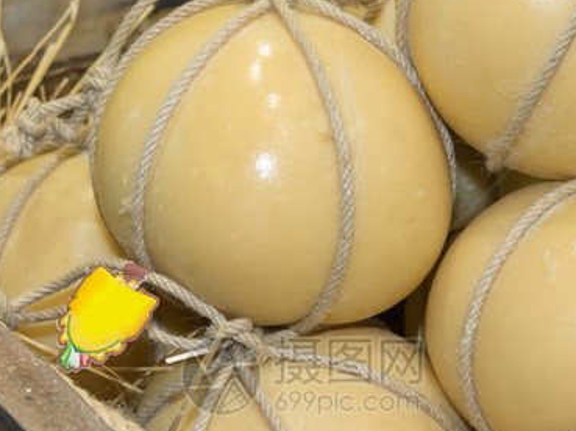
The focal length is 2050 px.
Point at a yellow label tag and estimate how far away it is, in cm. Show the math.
Position in the image: (103, 316)
Edges: (61, 366), (144, 270)
Apparent size = sqrt((144 - 61)**2 + (366 - 270)**2) = 127 px
Actual size ~ 7.1 cm
Distance = focal length * actual size / apparent size = 2050 * 7.1 / 127 = 114.6 cm
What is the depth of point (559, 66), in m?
1.10
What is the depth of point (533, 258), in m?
1.13
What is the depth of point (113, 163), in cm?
116.6
